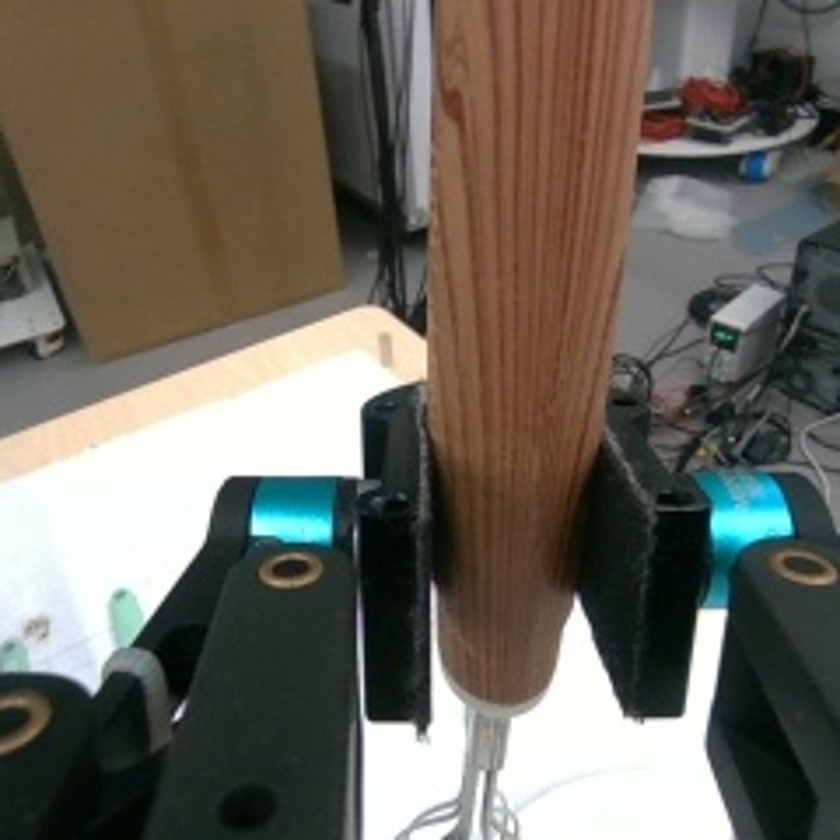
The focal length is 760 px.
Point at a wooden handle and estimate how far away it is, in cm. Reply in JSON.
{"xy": [516, 351], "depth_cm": 7.9}
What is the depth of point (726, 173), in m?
2.744
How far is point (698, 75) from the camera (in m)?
2.825
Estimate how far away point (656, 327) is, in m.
1.978
